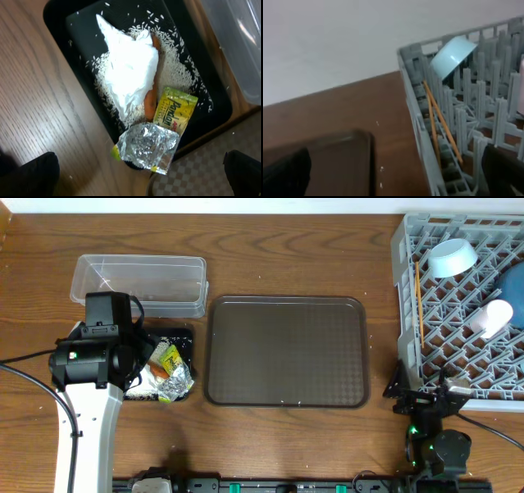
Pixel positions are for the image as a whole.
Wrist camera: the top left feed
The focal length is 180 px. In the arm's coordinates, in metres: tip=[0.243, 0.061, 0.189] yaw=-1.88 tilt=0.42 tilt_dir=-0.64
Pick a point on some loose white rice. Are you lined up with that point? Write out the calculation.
Loose white rice: pixel (174, 71)
Spot straight below the gripper: (123, 113)
Offset right in the image: about 0.086 m
Offset up in the image: about 0.067 m
Image right, in the arm's axes = (cos(yaw), sin(yaw)) = (cos(-1.88), sin(-1.88)) = (-0.304, -0.953)
Image up, in the arm's axes = (-sin(yaw), cos(yaw)) = (0.953, -0.304)
Move = offset right * image right + offset up * image up = 0.086 * (-0.304, -0.953) + 0.067 * (0.953, -0.304) = (0.038, -0.102) m
Target = tip + move = (0.243, 0.061) + (0.038, -0.102) = (0.281, -0.041) m
Distance to move = sqrt(0.038^2 + (-0.102)^2) = 0.109 m
Lined up (within 0.02 m)? 0.109 >= 0.02, so no
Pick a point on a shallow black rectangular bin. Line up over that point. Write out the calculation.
Shallow black rectangular bin: pixel (68, 37)
Spot straight below the gripper: (123, 113)
Offset right in the image: about -0.083 m
Offset up in the image: about 0.116 m
Image right, in the arm's axes = (cos(yaw), sin(yaw)) = (cos(-1.88), sin(-1.88)) = (-0.304, -0.953)
Image up, in the arm's axes = (-sin(yaw), cos(yaw)) = (0.953, -0.304)
Move = offset right * image right + offset up * image up = -0.083 * (-0.304, -0.953) + 0.116 * (0.953, -0.304) = (0.136, 0.044) m
Target = tip + move = (0.243, 0.061) + (0.136, 0.044) = (0.379, 0.105) m
Distance to move = sqrt(0.136^2 + 0.044^2) = 0.143 m
Lined up already (within 0.02 m)? 0.143 >= 0.02, so no
